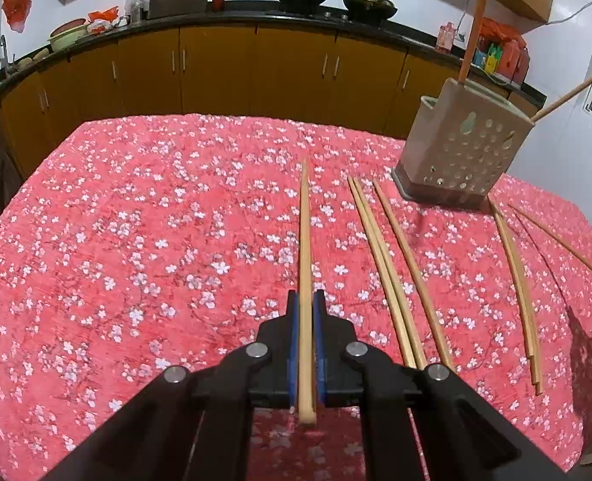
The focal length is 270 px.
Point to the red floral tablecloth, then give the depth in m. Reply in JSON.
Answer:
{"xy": [135, 232], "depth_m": 0.200}

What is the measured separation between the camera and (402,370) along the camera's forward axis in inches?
2.83

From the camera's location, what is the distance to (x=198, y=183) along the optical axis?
0.249m

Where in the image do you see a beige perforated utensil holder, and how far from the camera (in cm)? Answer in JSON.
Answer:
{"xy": [464, 155], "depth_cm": 22.6}

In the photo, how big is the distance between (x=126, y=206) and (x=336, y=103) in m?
1.301

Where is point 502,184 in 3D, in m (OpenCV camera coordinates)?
(0.371, -0.100, 0.364)

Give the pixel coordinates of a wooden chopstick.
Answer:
(305,245)

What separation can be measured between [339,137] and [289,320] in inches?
12.32

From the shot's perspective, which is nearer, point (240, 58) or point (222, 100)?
point (240, 58)

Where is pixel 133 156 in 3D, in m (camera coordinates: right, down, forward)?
(-0.200, -0.100, 0.269)

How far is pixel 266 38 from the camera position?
968mm

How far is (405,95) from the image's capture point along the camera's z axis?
119.9 centimetres

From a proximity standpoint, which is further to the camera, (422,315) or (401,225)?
(401,225)

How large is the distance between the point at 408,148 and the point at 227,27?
117.9cm

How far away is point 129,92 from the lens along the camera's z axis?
1079 millimetres

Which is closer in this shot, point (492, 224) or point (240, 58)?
point (492, 224)

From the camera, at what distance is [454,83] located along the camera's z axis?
6.63 inches

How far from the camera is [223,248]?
7.98 inches

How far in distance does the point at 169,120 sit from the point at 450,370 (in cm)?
42.0

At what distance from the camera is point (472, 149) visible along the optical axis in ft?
0.723
